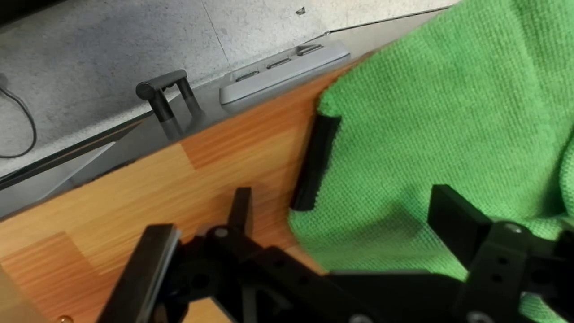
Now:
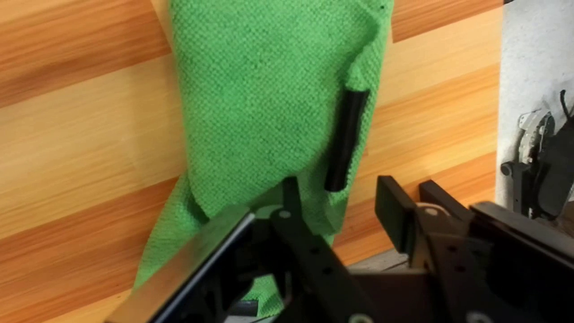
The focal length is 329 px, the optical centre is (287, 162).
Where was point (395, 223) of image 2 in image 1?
moved
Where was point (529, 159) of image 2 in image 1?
out of view
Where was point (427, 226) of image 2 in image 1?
on the gripper
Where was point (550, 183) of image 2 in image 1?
out of view
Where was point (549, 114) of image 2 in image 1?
out of view
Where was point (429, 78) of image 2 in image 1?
out of view
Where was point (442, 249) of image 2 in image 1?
on the gripper
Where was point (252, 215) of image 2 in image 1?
on the gripper
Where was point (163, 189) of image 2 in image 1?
hidden
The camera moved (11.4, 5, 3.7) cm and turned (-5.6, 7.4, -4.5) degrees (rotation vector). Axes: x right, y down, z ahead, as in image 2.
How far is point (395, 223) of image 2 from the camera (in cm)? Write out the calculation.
In image 1: it moved, so can't triangulate
Depth ≈ 15.4 cm
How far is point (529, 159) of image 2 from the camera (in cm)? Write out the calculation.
In image 1: out of view, so can't triangulate
Depth ≈ 94.1 cm
